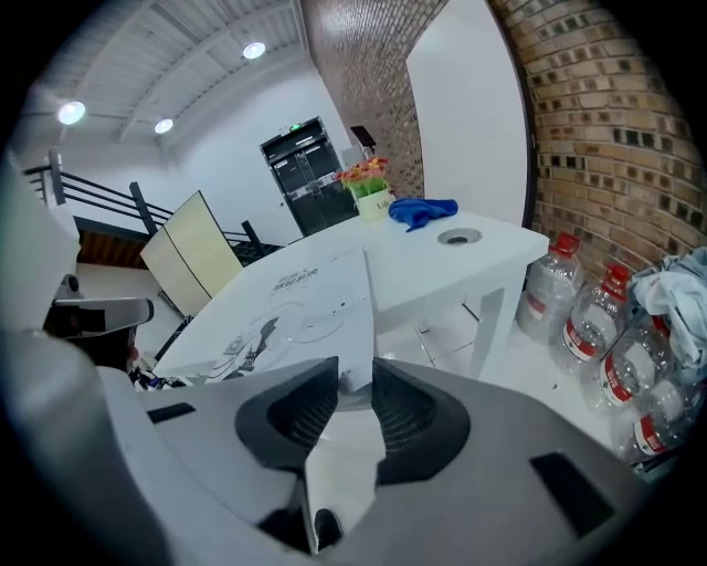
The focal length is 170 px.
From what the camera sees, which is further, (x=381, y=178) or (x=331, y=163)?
(x=331, y=163)

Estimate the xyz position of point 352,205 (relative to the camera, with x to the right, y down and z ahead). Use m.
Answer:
(-0.047, -2.310, 4.971)

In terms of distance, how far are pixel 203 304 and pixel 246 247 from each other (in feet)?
8.379

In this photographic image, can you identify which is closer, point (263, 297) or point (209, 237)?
point (263, 297)

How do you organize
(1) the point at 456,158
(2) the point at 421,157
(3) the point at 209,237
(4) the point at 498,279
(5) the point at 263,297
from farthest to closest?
(3) the point at 209,237 → (2) the point at 421,157 → (1) the point at 456,158 → (5) the point at 263,297 → (4) the point at 498,279

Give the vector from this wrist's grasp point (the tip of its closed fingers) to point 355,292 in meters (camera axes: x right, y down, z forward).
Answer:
(0.008, -0.037, 0.089)

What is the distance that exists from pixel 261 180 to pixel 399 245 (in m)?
5.656

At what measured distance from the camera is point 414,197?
6.705 feet

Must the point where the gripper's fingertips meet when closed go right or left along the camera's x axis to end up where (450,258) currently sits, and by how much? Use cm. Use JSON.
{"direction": "right", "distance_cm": 12.5}

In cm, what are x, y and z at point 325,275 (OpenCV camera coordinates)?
(-4.7, -0.4, 26.6)

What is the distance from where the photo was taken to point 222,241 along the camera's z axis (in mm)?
1907

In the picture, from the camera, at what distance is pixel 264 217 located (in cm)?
470.4

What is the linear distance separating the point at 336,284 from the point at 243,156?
6.000m

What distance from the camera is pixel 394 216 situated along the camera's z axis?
0.392 metres

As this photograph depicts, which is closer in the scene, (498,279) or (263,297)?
(498,279)

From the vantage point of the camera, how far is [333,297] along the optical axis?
20.4 centimetres

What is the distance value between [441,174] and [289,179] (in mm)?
4861

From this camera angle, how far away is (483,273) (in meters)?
0.154

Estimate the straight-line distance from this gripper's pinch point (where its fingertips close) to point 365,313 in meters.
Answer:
0.057

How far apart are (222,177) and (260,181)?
1270mm

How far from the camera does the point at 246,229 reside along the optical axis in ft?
11.711

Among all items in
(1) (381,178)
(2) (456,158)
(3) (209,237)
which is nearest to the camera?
(1) (381,178)

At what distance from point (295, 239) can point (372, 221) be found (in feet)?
17.220

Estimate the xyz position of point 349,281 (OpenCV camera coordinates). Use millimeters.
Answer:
(-6, 4, 221)

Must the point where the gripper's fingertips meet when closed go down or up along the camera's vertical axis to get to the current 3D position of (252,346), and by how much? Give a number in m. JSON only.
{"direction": "down", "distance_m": 0.029}

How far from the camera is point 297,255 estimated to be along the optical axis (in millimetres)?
459

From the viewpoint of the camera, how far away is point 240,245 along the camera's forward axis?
171.47 inches
